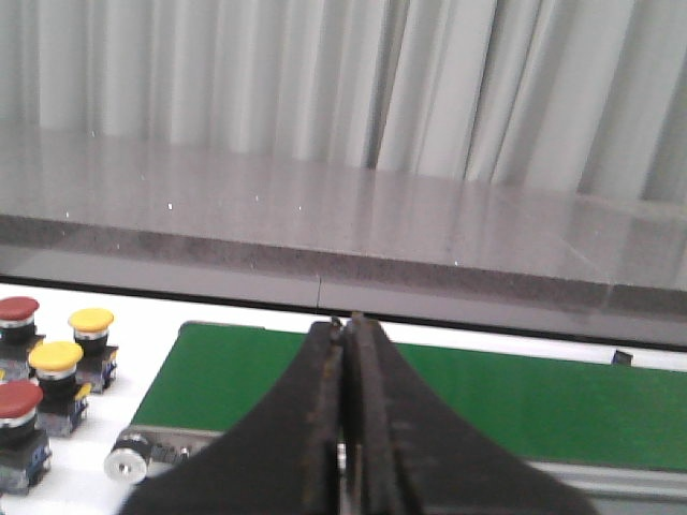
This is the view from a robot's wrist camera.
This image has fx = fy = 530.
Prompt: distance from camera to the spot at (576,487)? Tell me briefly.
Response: Roughly 39.1 cm from the viewpoint.

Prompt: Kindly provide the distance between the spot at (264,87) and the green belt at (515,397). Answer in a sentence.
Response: I'd say 86.5 cm.

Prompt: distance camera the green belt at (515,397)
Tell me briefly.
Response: Depth: 45.5 cm.

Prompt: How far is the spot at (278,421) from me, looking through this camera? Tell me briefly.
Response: About 7.2 cm.

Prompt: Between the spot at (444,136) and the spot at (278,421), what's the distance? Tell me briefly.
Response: 114.2 cm

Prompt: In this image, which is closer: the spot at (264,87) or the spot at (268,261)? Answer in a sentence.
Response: That would be the spot at (268,261).

